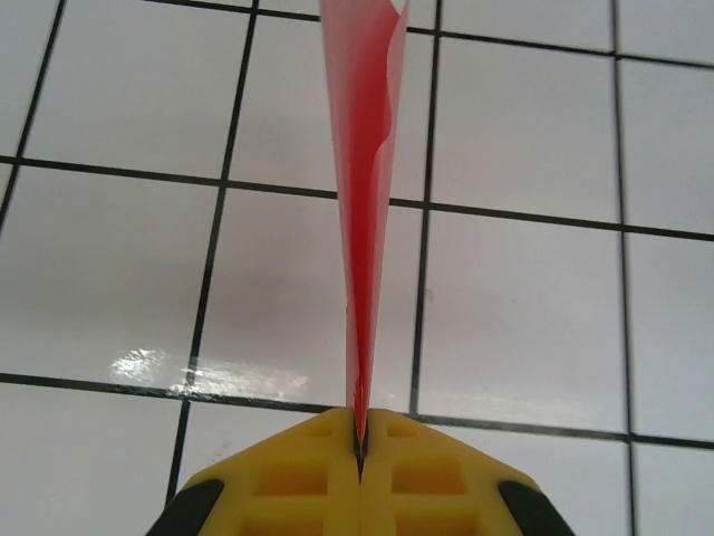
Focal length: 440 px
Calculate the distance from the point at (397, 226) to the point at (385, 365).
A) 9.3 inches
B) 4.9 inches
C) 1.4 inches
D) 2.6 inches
D
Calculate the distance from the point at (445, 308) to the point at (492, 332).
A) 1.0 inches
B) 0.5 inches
A
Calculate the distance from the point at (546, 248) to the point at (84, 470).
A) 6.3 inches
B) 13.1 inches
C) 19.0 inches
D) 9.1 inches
D
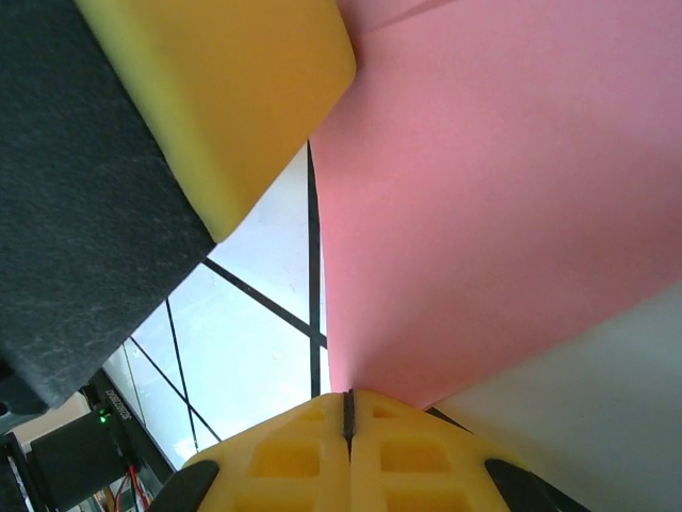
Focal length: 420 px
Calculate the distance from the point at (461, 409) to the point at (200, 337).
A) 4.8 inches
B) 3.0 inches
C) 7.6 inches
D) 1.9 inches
A
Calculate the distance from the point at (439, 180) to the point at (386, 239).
0.7 inches
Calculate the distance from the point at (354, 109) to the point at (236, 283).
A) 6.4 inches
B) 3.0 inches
B
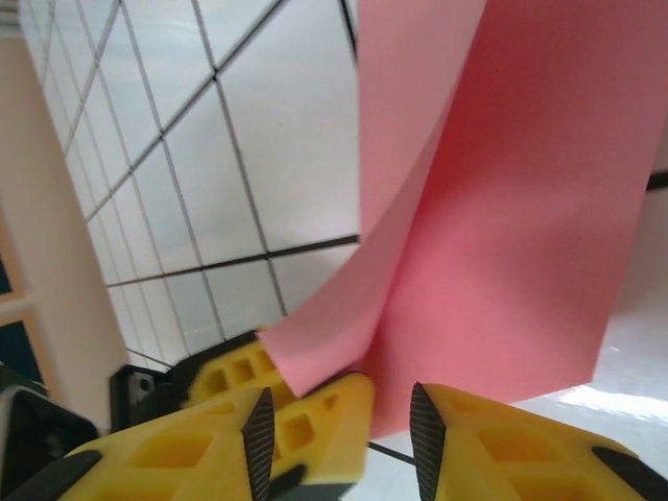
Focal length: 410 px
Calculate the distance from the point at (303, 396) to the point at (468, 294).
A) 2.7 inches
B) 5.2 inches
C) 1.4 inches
A
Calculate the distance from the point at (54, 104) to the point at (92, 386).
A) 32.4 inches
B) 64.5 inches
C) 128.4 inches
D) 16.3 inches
D
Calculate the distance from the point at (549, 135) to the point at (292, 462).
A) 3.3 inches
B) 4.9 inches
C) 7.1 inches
B
